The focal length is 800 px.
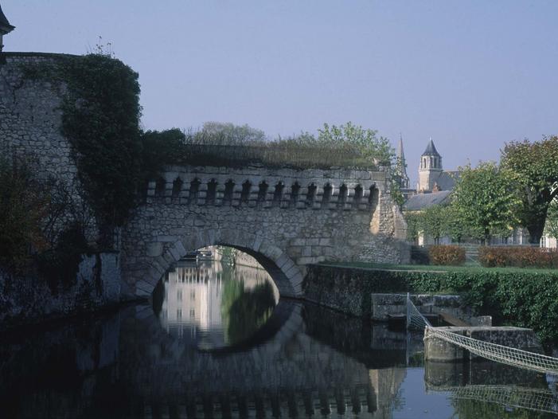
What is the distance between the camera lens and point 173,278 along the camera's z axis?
4729 centimetres

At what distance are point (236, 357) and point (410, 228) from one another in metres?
59.3

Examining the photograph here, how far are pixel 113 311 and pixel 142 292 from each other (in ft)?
9.41

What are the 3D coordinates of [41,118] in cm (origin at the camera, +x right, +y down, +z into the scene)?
(-649, -249, 2203)

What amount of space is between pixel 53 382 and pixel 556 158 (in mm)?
33498

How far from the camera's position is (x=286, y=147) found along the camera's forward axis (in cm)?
2702

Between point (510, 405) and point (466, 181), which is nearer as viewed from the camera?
point (510, 405)

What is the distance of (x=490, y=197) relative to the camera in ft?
129

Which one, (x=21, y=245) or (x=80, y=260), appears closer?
(x=21, y=245)

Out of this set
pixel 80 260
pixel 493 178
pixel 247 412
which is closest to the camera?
pixel 247 412

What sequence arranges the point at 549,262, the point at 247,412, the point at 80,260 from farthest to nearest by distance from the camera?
the point at 549,262
the point at 80,260
the point at 247,412

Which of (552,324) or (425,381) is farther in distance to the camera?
(552,324)

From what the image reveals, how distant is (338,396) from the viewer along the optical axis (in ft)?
35.7

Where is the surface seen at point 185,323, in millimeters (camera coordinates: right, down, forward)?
(-2437, 2968, 21051)

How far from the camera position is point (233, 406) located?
1009cm

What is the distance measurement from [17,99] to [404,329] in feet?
39.5

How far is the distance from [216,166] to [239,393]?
15158 millimetres

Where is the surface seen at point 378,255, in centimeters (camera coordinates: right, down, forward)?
(338, 156, 2735)

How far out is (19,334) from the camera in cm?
1590

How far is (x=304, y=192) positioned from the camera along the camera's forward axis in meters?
26.4

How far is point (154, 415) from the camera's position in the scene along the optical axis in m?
9.28

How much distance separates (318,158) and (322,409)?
17557 millimetres

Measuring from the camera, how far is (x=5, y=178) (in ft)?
55.5
